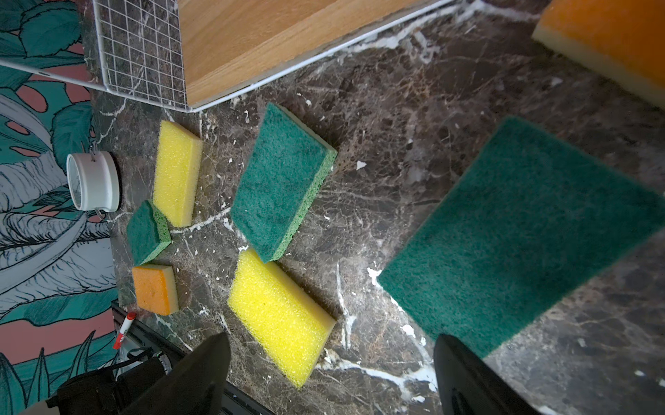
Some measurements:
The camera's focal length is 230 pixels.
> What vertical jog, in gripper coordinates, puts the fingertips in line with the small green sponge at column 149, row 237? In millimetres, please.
104 down
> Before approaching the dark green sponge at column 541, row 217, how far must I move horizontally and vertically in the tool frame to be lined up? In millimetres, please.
102 right, then 37 up
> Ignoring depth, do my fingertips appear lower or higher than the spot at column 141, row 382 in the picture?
higher
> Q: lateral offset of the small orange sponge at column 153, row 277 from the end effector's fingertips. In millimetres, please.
278 left
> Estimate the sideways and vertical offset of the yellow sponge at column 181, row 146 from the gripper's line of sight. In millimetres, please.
177 left, then 30 up
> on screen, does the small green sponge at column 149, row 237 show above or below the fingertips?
above
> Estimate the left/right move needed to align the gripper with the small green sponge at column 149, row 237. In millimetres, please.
276 left
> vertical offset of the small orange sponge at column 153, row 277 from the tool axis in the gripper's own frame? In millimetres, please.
164 down
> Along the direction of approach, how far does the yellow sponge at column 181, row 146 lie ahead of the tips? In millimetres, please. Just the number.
229
